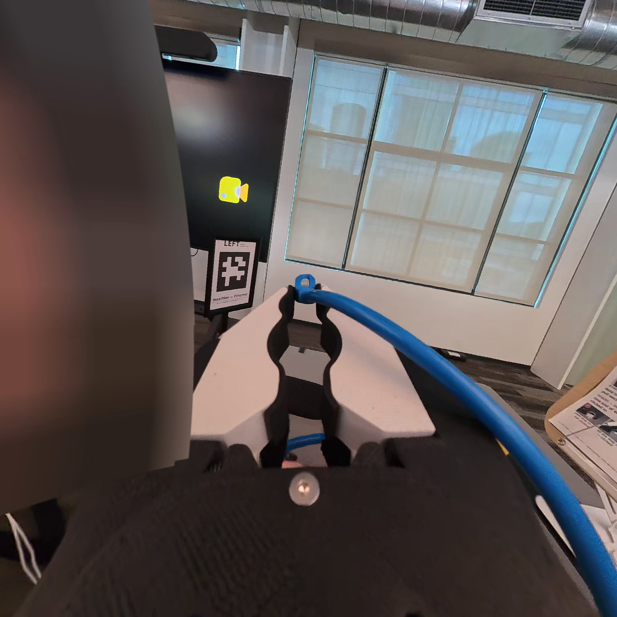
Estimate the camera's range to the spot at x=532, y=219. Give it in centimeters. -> It's roughly 278 cm from the lens.
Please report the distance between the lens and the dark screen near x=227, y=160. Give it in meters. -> Roughly 1.47 m from the viewpoint.
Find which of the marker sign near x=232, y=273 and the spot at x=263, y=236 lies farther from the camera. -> The spot at x=263, y=236 is the more distant one.
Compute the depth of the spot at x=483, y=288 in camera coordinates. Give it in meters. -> About 3.01 m from the camera.
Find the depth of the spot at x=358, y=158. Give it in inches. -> The camera is 110 in from the spot at x=358, y=158.
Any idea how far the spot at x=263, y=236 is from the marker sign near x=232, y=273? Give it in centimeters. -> About 64 cm, straight-line.
